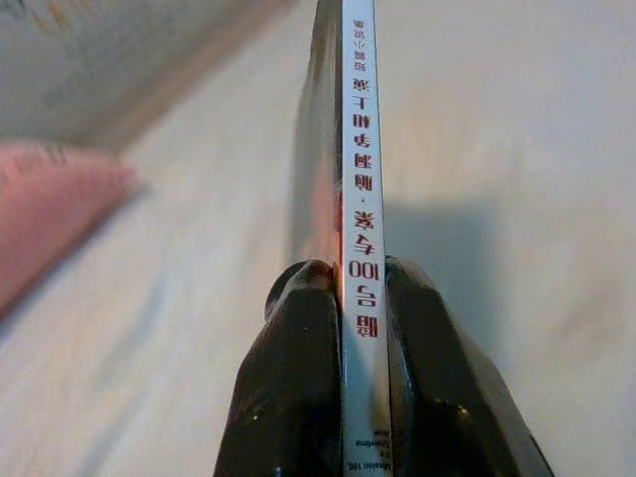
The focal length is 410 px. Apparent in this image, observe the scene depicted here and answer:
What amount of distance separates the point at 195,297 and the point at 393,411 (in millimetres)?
261

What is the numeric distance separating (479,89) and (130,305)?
1.138ft

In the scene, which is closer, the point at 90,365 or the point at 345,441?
the point at 345,441

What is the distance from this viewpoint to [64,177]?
42.9cm

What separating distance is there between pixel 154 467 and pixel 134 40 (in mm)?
775

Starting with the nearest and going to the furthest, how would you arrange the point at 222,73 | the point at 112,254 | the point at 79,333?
1. the point at 79,333
2. the point at 112,254
3. the point at 222,73

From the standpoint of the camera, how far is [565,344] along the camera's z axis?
0.177 meters

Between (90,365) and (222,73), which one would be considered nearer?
(90,365)

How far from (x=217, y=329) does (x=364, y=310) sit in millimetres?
217

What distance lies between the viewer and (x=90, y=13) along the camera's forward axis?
27.32 inches

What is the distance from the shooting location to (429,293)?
76mm

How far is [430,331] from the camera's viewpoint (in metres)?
0.067

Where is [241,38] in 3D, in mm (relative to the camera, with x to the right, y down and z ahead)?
(-170, -443, 917)

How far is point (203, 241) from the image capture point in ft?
1.178

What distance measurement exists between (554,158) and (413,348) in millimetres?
250

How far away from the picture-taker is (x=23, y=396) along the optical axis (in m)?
0.302

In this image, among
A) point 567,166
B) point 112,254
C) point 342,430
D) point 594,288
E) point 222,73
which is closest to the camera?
point 342,430

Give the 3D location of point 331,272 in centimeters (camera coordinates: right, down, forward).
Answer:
(0.3, 0.7, 8.7)

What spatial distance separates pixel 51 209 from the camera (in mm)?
416

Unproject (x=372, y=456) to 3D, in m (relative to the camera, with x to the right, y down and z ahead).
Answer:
(0.009, 0.036, 0.069)

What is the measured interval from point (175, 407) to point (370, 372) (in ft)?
0.679

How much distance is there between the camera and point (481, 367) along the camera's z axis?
0.064 m
